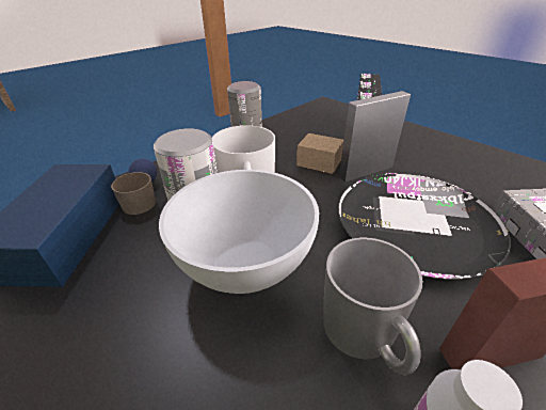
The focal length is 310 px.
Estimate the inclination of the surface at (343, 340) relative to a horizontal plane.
roughly 86°

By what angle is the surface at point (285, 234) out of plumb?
roughly 38°

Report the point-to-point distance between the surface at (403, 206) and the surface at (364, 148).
roughly 4.2 inches

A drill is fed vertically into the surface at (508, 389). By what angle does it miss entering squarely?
roughly 0°

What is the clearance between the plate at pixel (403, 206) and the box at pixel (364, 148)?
roughly 0.9 inches

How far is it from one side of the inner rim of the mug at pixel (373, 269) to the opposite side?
roughly 2.9 inches

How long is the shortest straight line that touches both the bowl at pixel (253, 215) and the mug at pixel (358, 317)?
roughly 0.9 inches

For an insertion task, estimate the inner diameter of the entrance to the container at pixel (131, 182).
roughly 2.0 inches

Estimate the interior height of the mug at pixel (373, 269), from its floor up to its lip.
roughly 3.0 inches

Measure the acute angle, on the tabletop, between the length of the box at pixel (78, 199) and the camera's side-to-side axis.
roughly 88°

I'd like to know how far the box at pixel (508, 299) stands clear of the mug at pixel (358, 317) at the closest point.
roughly 1.4 inches

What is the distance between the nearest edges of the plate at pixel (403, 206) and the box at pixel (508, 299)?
roughly 2.2 inches

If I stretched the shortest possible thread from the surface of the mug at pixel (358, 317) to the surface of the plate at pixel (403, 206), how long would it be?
roughly 1.7 inches

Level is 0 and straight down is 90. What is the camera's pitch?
roughly 38°

